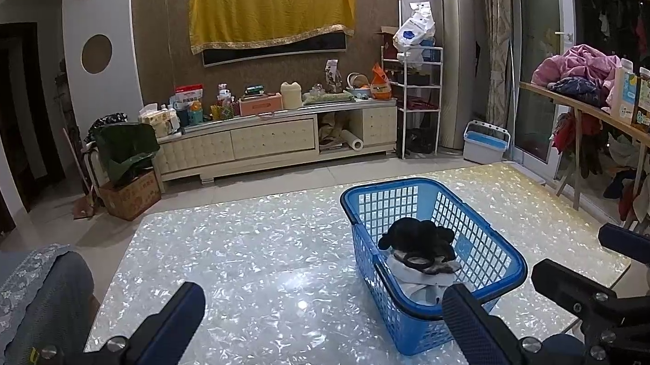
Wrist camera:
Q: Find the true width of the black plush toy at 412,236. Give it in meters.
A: I'd estimate 0.051 meters.
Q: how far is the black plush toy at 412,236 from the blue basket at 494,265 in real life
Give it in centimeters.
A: About 12.7 centimeters, straight-line.
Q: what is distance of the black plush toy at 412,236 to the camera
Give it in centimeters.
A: The camera is 38.3 centimeters from the black plush toy at 412,236.
